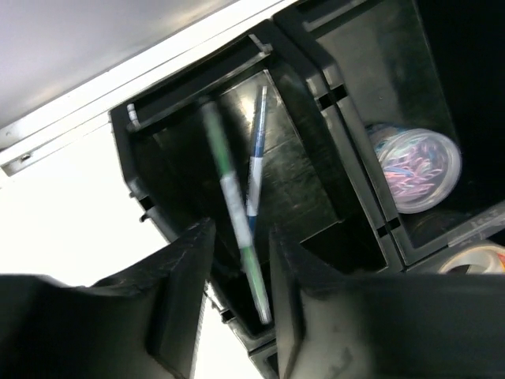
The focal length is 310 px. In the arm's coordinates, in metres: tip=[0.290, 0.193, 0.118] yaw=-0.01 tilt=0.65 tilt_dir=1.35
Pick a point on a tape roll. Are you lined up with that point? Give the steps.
Tape roll: pixel (484, 258)
Where the gripper would land if it went straight down: (226, 183)
Offset right in the picture ~ 0.209 m
Offset up in the picture ~ -0.061 m
Picture right, in the arm's axes = (cos(yaw), sin(yaw)) = (cos(-0.01), sin(-0.01)) = (1.000, -0.010)
Picture up, in the arm's axes = (-sin(yaw), cos(yaw)) = (0.010, 1.000)
Move = offset right * picture right + offset up * picture up = 0.209 * (1.000, -0.010) + (-0.061) * (0.010, 1.000) = (0.208, -0.063) m
New position = tip + move = (0.290, 0.193) + (0.208, -0.063) = (0.498, 0.130) m
Distance to move = sqrt(0.208**2 + (-0.063)**2) = 0.217 m
Lined up (within 0.02 m)? 0.217 >= 0.02, so no
